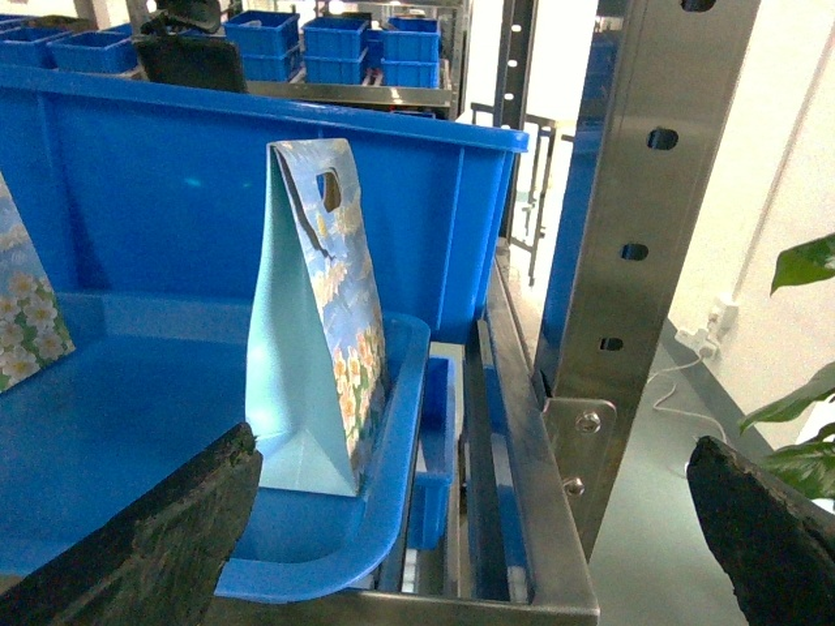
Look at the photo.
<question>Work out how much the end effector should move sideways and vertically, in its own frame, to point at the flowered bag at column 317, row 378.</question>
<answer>Left by 6.0 cm / down by 6.7 cm</answer>
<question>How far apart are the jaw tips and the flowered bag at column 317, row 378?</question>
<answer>Approximately 14.3 cm</answer>
